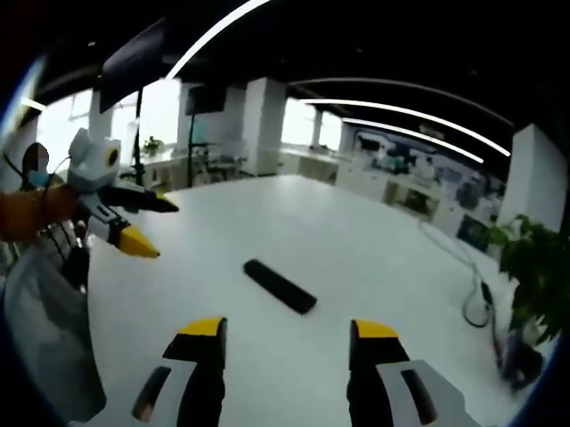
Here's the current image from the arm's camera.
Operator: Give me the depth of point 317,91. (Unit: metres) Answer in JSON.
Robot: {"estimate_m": 3.692}
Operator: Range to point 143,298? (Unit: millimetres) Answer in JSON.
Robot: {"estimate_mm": 235}
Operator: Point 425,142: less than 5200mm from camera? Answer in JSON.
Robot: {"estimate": true}
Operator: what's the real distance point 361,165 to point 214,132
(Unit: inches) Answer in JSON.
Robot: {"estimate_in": 111.6}
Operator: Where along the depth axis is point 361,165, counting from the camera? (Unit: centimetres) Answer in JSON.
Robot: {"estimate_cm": 253.0}
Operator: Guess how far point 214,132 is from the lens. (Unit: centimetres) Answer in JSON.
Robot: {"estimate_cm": 322.5}
